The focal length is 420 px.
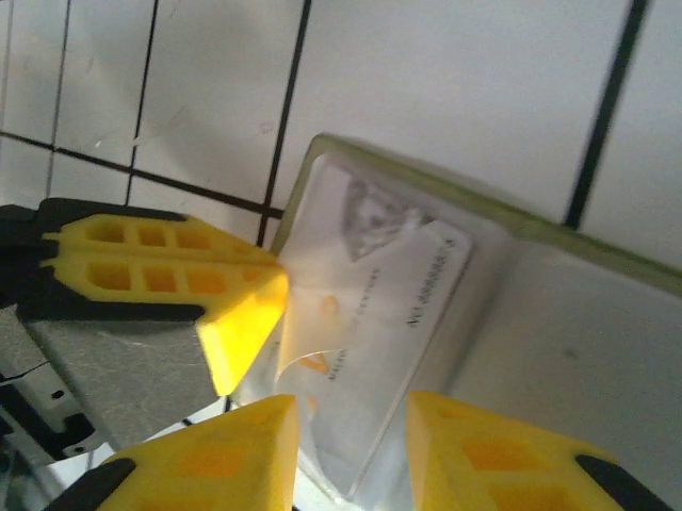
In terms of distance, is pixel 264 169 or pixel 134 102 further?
pixel 134 102

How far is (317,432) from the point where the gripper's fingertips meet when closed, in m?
0.045

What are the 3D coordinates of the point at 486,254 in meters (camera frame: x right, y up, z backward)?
(0.036, 0.001, -0.103)

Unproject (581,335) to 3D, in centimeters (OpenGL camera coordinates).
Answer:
(5.3, -1.7, -9.2)

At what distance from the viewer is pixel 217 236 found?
0.136 meters

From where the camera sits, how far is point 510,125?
10.6 centimetres

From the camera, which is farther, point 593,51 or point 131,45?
point 131,45

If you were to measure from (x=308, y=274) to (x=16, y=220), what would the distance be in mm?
80

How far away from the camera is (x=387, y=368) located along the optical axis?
0.117 meters

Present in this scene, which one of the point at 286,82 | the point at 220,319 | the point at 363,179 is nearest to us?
the point at 220,319

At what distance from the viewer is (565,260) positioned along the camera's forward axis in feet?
0.314

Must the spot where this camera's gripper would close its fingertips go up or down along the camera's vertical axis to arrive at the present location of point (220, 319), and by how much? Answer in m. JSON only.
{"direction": "up", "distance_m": 0.019}

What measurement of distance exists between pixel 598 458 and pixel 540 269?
0.046 metres

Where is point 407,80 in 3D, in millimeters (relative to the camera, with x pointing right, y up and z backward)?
(20, 53, -123)

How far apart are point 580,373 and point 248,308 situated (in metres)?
0.084

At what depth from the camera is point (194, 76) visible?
0.182 metres

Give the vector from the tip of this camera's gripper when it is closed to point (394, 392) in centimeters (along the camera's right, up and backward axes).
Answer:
(1.3, -0.2, -2.2)

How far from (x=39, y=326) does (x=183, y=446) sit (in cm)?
4.5

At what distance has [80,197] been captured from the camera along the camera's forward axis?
0.803 feet

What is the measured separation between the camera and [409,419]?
0.283 feet

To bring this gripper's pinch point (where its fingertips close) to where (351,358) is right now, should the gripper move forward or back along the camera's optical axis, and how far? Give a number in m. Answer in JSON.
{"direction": "forward", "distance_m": 0.030}

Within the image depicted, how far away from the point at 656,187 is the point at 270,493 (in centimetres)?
9.7

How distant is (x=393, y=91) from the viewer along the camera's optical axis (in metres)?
0.126

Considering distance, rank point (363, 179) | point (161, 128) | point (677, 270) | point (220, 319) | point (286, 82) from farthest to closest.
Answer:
point (161, 128)
point (286, 82)
point (363, 179)
point (220, 319)
point (677, 270)

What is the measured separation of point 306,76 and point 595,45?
8.7 cm

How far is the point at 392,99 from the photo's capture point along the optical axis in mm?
126

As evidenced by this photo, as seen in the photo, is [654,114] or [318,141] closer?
[654,114]
